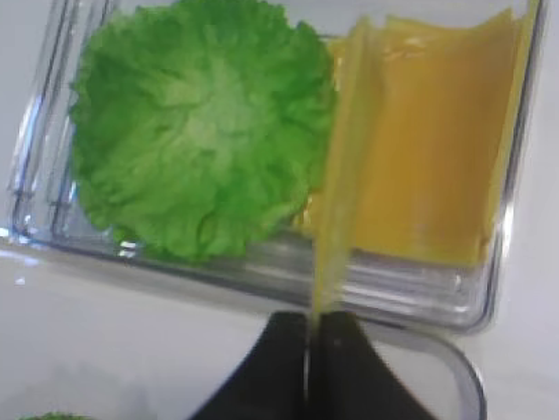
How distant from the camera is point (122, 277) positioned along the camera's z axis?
0.335 m

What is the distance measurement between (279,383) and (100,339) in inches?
10.53

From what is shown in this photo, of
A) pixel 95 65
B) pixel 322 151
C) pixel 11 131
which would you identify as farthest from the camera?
pixel 11 131

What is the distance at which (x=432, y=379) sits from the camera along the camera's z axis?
281 millimetres

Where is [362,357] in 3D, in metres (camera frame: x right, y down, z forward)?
(0.012, 0.022, 0.098)

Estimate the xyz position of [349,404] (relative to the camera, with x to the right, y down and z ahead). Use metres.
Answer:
(0.009, 0.024, 0.084)

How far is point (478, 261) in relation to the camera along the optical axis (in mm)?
224

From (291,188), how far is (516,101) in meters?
0.094

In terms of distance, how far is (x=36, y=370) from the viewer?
347 mm

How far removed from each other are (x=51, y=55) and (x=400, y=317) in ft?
0.776

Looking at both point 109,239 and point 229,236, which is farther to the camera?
point 109,239

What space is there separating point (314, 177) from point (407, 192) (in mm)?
41

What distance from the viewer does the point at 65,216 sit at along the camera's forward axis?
13.47 inches

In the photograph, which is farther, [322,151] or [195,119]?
[195,119]

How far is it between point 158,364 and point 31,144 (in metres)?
0.137

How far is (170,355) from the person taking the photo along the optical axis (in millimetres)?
325

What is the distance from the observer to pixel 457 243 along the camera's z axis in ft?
0.764

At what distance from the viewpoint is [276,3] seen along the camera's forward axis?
0.319 m

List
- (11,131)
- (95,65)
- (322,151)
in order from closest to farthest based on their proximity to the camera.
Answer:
(322,151)
(95,65)
(11,131)

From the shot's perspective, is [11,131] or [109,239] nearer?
[109,239]

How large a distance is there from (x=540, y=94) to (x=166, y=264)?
0.181 meters

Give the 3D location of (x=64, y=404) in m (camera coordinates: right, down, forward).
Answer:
(-0.106, 0.096, 0.338)

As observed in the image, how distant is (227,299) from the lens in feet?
1.014
